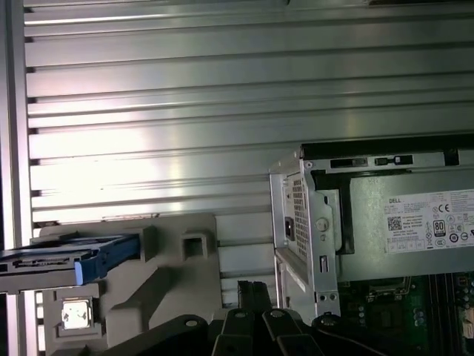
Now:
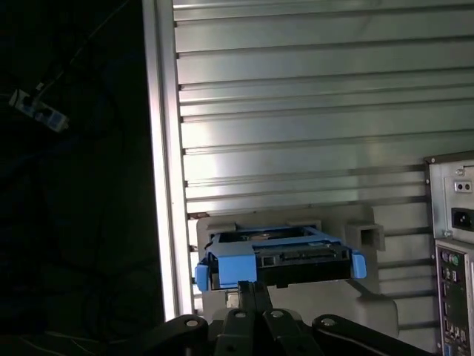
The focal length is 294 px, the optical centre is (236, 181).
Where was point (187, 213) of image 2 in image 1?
[33, 222]
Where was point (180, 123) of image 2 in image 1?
[28, 135]
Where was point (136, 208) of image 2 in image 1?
hidden
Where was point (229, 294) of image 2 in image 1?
[65, 303]
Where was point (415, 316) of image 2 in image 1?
hidden
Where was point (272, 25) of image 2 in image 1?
[121, 40]
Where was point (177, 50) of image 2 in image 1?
[27, 65]
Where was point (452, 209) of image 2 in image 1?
[285, 218]
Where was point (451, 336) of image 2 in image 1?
hidden
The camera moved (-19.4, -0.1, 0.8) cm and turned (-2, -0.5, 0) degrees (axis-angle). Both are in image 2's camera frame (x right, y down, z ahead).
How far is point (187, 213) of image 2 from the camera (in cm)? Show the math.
In image 1: (33, 222)
Lens distortion: small
Corrected for the turn = (33, 222) rotated by (2, 0.5, 0) degrees = (38, 211)
Shift in x = 38 − 187 = -149 px
Pixels from centre = 38 − 236 = -198 px
Depth = (focal length × move right − pixels from centre × move ahead) ÷ shift = (294 × (-19.4) − (-198) × 0.8) ÷ (-149) = (-5703.6 − (-158.4)) ÷ (-149) = -5545.2 ÷ (-149) = 37.2 cm
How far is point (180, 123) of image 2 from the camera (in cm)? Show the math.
In image 1: (28, 135)
Lens distortion: small
Corrected for the turn = (28, 135) rotated by (2, 0.5, 0) degrees = (31, 125)
Shift in x = 31 − 180 = -149 px
Pixels from centre = 31 − 236 = -205 px
Depth = (focal length × move right − pixels from centre × move ahead) ÷ shift = (294 × (-19.4) − (-205) × 0.8) ÷ (-149) = (-5703.6 − (-164)) ÷ (-149) = -5539.6 ÷ (-149) = 37.2 cm
